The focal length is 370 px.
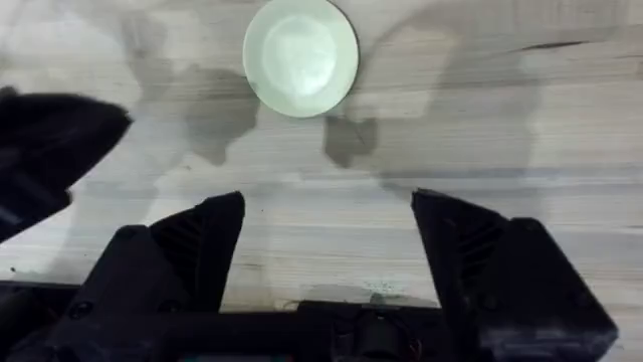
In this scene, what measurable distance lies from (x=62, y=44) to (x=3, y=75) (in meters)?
0.10

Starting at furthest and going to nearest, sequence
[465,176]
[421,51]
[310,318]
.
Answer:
[465,176], [421,51], [310,318]

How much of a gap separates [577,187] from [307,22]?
30.2 centimetres

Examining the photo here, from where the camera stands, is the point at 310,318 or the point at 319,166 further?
the point at 319,166

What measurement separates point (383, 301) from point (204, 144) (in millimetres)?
272

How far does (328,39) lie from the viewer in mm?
348

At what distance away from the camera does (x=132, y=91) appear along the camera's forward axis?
408 mm

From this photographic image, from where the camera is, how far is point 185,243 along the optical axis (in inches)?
5.73

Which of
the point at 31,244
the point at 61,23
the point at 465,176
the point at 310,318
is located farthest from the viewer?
the point at 31,244

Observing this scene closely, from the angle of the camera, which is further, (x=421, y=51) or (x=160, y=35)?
(x=160, y=35)

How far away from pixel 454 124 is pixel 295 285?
0.26 m

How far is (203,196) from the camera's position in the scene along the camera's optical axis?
43.0cm

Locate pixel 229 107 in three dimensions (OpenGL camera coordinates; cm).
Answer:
(-10.3, 7.3, -39.2)

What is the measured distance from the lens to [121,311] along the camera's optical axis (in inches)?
4.27

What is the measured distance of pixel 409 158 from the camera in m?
0.37

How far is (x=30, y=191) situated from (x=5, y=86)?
1.172 ft

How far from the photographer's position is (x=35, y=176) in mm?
185

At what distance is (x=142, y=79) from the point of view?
0.40 meters

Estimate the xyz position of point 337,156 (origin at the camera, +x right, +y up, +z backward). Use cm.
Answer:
(1.2, 2.0, -38.7)

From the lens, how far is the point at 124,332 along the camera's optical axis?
0.10 meters

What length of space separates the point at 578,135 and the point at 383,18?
0.689 ft

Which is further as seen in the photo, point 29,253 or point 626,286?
point 29,253

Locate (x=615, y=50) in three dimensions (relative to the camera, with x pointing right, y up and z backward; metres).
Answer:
(0.248, 0.107, -0.315)
